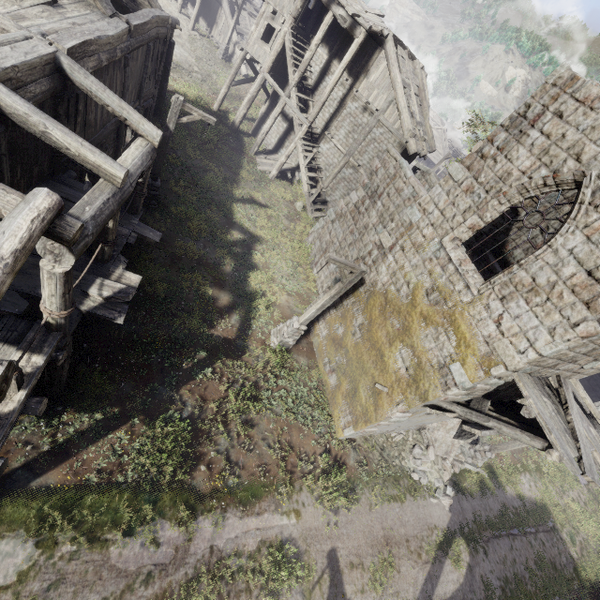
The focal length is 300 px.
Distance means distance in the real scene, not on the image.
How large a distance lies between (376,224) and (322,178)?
32.8ft

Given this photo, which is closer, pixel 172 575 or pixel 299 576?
pixel 172 575

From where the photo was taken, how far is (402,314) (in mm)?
9938

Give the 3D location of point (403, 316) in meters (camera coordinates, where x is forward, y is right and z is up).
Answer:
(9.89, 3.42, -0.54)

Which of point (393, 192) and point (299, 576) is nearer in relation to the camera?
point (299, 576)

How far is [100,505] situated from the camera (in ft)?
22.8

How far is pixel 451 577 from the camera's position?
1025cm

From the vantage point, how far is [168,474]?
819cm

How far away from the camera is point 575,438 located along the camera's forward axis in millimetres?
7457

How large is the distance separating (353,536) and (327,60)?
24626mm

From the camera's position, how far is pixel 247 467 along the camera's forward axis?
9.18m

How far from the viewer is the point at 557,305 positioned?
6.67 m

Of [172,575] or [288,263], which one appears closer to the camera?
[172,575]

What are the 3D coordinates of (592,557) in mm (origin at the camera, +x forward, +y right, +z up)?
(14242, 13908, -12217)

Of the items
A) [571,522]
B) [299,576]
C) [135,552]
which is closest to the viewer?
[135,552]

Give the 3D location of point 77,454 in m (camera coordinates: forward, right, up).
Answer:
(7.45, -5.53, -3.83)

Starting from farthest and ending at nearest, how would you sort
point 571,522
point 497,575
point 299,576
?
point 571,522 > point 497,575 > point 299,576

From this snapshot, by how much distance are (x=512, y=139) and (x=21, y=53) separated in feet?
37.5

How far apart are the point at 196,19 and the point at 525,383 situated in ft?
121

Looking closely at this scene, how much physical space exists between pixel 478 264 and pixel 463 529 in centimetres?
1047

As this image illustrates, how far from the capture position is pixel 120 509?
7.05 meters

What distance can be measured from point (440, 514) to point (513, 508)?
196 inches

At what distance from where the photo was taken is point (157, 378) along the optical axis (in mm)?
9500
